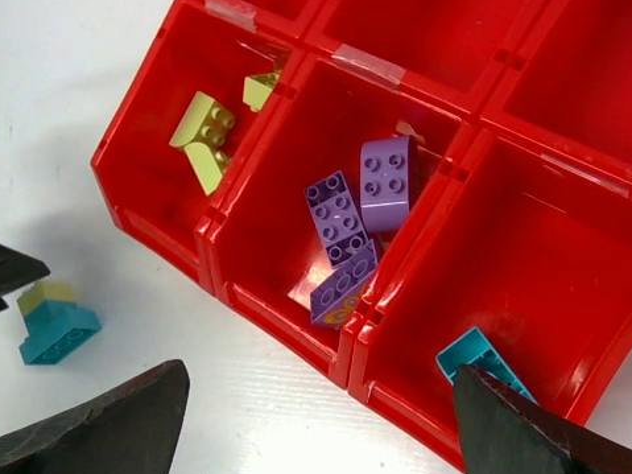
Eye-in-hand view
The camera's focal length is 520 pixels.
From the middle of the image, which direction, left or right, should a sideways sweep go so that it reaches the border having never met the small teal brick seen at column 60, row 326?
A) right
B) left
A) right
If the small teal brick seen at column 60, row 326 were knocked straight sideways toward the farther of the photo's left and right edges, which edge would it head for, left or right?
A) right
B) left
A) right
